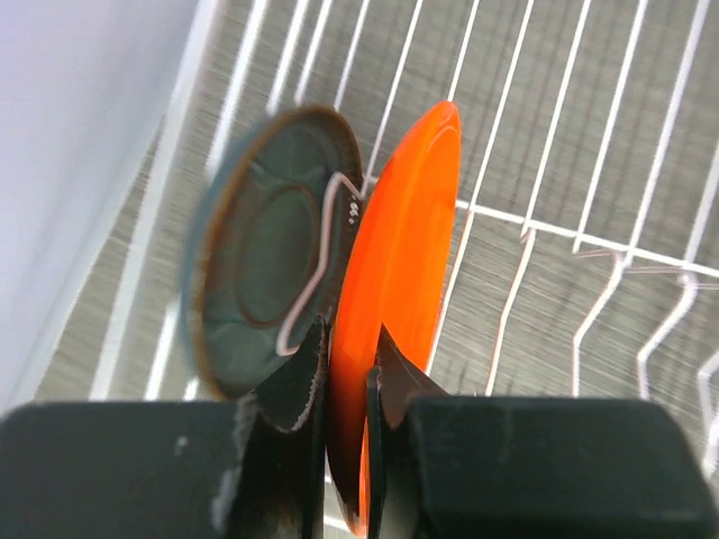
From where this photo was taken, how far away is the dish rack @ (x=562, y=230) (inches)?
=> 10.4
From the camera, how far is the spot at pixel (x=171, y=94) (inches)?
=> 10.7
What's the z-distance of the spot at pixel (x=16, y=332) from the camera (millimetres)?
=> 271
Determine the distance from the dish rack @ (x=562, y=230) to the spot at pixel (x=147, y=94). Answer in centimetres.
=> 26.8
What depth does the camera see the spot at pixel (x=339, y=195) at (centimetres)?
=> 23.6
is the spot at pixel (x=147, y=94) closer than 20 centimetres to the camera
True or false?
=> false
